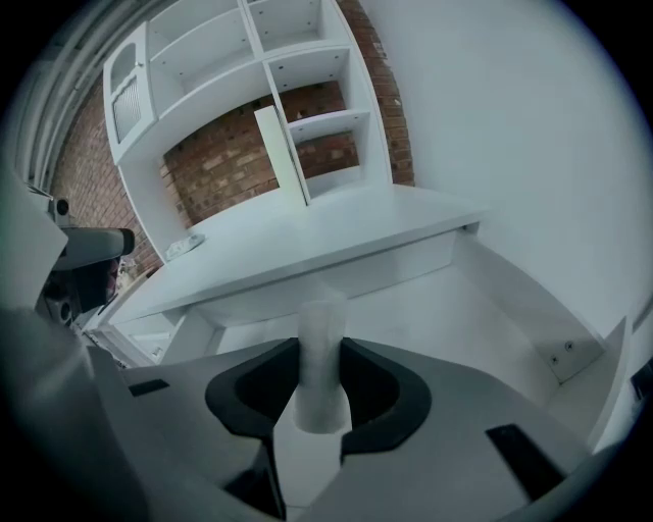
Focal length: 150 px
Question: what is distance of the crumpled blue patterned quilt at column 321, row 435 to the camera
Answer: I don't see the crumpled blue patterned quilt anywhere in the frame.

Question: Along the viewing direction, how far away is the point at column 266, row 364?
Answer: 7 cm

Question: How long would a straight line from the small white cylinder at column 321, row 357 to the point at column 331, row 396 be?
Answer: 3 cm

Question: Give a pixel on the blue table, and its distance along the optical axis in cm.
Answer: I don't see the blue table anywhere in the frame.

